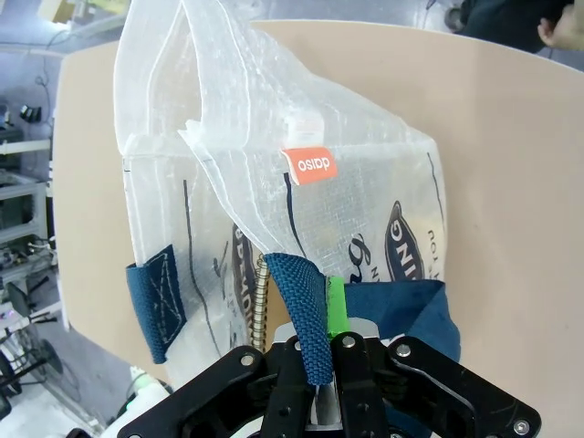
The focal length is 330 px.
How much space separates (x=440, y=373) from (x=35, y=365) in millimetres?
3810

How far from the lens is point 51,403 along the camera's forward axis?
241.4 centimetres

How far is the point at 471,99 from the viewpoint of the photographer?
30.2cm

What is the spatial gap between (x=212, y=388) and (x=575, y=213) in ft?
1.33

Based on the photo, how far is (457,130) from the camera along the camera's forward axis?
31.4 cm

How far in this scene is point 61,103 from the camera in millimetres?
498

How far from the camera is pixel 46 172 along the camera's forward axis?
5.962ft

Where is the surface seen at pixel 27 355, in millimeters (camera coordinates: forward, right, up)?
(2581, -2912, -1424)

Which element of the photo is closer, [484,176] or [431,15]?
[484,176]

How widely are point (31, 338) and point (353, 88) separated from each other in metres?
3.70

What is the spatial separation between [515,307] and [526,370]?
0.10 metres

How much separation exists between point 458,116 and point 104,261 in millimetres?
591

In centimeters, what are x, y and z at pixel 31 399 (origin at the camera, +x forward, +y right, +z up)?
(232.0, -274.7, -182.3)

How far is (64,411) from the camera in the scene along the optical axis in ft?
7.93

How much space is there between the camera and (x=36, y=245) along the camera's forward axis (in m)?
1.90

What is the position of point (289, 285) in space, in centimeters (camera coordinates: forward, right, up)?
(10.8, -0.1, -2.0)

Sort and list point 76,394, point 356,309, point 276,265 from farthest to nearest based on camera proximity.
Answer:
point 76,394, point 356,309, point 276,265

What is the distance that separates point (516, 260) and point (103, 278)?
2.139ft

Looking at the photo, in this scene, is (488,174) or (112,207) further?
(112,207)

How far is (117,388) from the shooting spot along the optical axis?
6.604 ft

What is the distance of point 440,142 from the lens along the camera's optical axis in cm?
32.3

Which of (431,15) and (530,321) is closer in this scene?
(530,321)

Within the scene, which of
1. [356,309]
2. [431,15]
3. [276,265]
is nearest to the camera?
[276,265]
